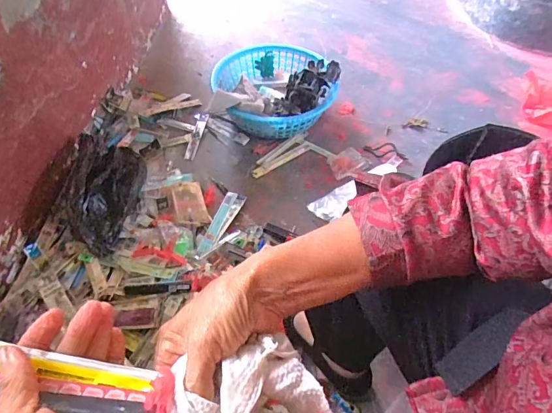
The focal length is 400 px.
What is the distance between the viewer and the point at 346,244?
1.021 feet

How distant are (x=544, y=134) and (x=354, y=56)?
60.3 cm

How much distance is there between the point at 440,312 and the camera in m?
0.416

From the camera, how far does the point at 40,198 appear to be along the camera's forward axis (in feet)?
2.974

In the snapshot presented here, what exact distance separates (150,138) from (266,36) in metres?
0.599

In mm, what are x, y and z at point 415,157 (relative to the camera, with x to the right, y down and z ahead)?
(364, -127, 1058)

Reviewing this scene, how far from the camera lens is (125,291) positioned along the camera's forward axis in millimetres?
753

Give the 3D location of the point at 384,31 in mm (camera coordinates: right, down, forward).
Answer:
(382, -622, 1432)

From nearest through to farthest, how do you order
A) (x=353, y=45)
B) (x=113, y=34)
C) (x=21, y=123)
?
(x=21, y=123) < (x=113, y=34) < (x=353, y=45)

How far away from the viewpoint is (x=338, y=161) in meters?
1.021

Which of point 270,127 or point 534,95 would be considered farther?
point 534,95

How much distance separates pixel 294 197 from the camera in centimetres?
96.8

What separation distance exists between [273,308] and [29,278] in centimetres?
71.6

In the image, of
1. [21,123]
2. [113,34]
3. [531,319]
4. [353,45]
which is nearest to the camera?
[531,319]

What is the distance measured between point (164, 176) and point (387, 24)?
1013mm

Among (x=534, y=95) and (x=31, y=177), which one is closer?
(x=31, y=177)

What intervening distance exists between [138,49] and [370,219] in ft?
3.906

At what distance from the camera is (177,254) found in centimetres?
82.1

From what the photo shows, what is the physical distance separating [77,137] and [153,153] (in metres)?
0.181

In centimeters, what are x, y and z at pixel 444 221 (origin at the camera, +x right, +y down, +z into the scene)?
(12.8, 1.1, 30.8)

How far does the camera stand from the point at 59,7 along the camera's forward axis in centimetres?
86.0

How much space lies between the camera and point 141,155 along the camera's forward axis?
100.2cm

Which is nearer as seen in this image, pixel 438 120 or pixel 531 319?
pixel 531 319
